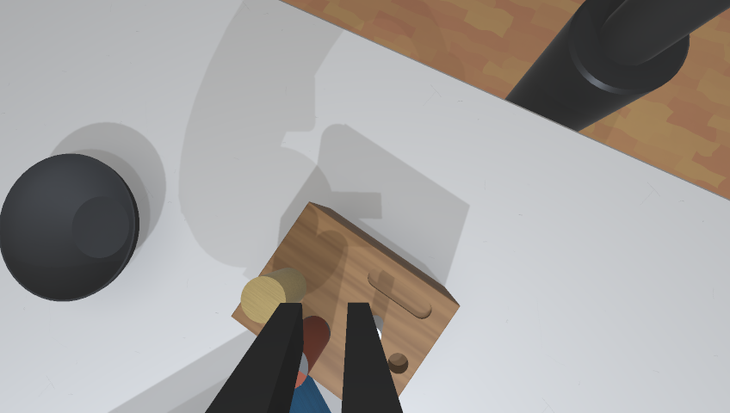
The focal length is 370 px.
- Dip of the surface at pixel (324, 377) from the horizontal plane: 0°
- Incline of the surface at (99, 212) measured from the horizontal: 0°
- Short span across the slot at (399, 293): 12 millimeters
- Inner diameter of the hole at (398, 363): 13 millimeters
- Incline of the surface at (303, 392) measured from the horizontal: 90°
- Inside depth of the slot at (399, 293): 4 millimeters
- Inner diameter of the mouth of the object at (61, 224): 117 millimeters
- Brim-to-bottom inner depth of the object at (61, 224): 35 millimeters
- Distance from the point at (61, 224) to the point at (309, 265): 255 millimeters
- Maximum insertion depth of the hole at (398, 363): 14 millimeters
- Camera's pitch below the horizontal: 84°
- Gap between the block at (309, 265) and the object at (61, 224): 109 millimeters
